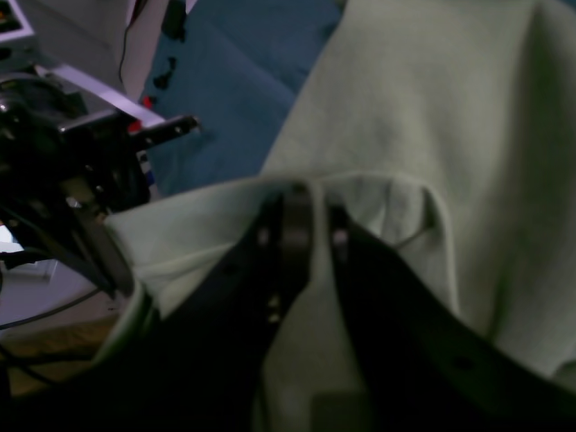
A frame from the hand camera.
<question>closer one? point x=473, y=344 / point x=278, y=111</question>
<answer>Closer: point x=473, y=344</answer>
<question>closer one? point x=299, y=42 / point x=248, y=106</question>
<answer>Closer: point x=299, y=42</answer>
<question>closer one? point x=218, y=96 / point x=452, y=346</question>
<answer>Closer: point x=452, y=346</answer>
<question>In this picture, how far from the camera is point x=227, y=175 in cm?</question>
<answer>That's 29.4 centimetres.</answer>
